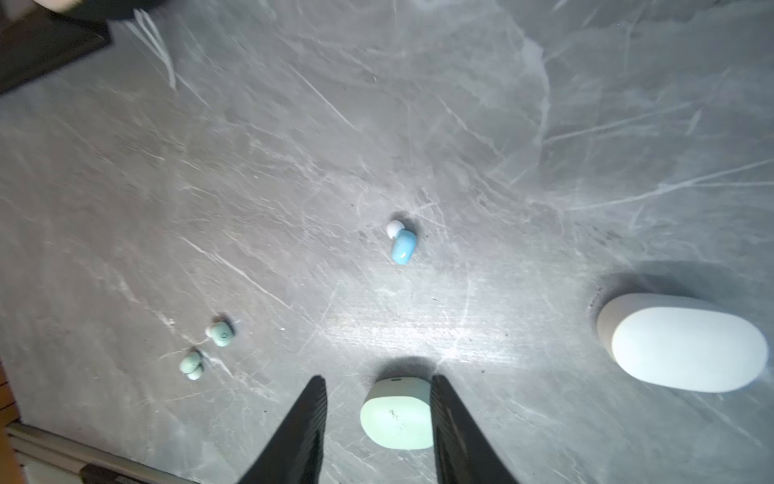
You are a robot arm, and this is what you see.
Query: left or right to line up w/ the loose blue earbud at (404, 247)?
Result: right
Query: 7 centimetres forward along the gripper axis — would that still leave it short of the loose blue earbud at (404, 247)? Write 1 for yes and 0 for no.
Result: 1
